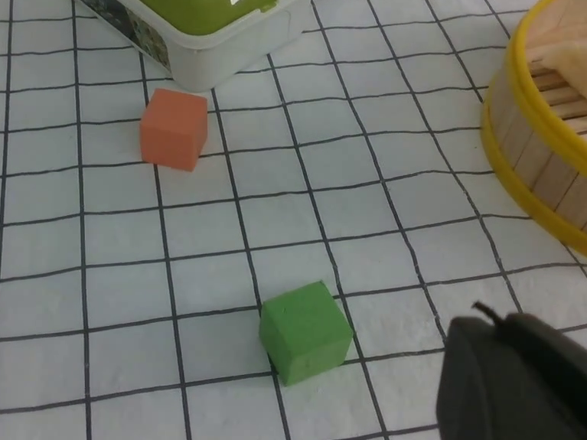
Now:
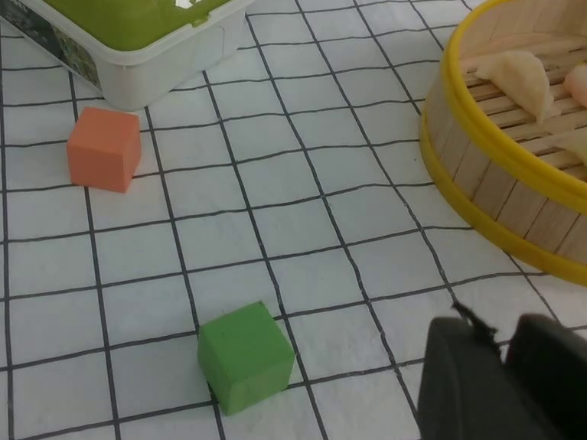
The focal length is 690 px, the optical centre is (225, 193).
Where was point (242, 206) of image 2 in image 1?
[304, 189]
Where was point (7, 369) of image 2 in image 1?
[83, 332]
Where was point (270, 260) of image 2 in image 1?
[329, 241]
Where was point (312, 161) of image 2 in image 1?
[373, 146]
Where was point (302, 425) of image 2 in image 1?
[357, 398]
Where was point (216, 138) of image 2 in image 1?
[279, 121]
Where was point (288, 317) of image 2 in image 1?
[346, 296]
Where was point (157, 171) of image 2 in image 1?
[222, 152]
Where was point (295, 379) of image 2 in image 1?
[351, 356]
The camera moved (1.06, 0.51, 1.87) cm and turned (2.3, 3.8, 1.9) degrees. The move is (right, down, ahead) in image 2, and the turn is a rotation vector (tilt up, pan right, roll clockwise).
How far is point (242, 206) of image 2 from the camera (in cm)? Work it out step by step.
Match in image 1: (304, 189)
Lens distortion: small
Without the rotation = (304, 189) rotated by (-2.3, -3.8, -1.9) degrees = (258, 215)
Disparity in x = 258 − 242 = 16 px
Pixels from centre = 258 − 225 = 33 px
Depth = (focal length × move right − pixels from centre × move ahead) / disparity = (690 × 1.06 − 33 × 1.87) / 16 = (731.4 − 61.71) / 16 = 669.69 / 16 = 41.9 cm
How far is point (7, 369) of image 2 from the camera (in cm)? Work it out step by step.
Match in image 1: (83, 332)
Lens distortion: small
Without the rotation = (83, 332) rotated by (-2.3, -3.8, -1.9) degrees = (38, 369)
Disparity in x = 38 − 7 = 31 px
Pixels from centre = 38 − 225 = -187 px
Depth = (focal length × move right − pixels from centre × move ahead) / disparity = (690 × 1.06 − (-187) × 1.87) / 31 = (731.4 − (-349.69)) / 31 = 1081.09 / 31 = 34.9 cm
